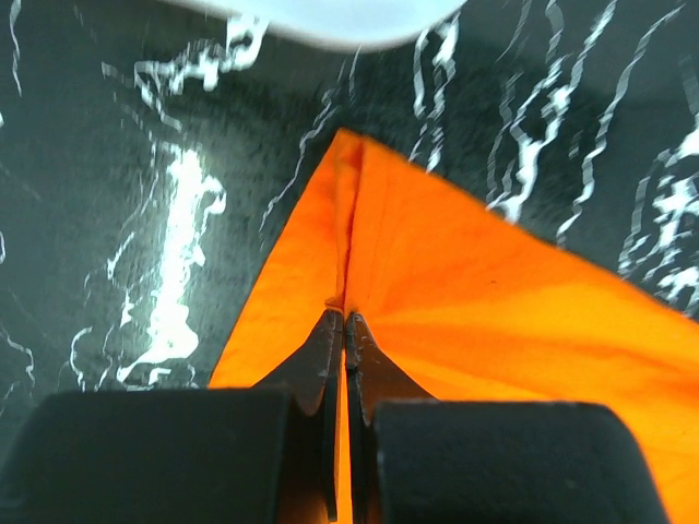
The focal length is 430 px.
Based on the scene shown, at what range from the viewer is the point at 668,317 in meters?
0.261

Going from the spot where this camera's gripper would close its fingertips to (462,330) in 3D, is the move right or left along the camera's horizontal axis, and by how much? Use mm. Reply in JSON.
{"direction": "right", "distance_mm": 63}

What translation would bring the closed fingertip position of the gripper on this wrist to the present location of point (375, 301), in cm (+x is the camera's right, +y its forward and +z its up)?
(1.4, 7.1, 0.1)

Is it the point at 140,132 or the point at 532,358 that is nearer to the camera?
the point at 140,132

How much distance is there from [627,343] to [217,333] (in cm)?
24.4

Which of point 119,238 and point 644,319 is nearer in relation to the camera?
point 119,238

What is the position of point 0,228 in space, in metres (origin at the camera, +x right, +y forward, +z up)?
(-0.163, 0.196, 0.017)

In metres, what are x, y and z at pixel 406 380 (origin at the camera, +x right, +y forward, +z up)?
(0.011, 0.086, -0.023)

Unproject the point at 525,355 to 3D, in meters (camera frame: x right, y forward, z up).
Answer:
(0.103, 0.249, -0.052)

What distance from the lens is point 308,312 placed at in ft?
0.753

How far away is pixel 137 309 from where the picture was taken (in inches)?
8.58

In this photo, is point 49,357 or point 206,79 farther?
point 49,357

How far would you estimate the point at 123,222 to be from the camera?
0.665 ft

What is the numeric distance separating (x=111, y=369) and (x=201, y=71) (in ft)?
0.525

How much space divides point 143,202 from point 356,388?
16.5cm

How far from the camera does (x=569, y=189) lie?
0.230 metres

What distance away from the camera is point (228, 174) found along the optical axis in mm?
202

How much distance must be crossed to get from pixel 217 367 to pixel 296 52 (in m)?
0.165

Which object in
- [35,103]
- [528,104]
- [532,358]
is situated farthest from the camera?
[532,358]

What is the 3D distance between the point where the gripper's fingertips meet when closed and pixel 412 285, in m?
0.080

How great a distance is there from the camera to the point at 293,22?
185mm

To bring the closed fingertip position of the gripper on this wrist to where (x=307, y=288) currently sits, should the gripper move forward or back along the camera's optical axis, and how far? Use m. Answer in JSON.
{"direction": "forward", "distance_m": 0.076}

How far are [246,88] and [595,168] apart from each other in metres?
0.185

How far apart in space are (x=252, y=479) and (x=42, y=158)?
216mm

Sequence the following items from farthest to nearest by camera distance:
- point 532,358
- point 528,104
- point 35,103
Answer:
point 532,358
point 528,104
point 35,103

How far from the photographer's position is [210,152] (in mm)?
198

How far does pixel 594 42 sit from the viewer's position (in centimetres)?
20.6
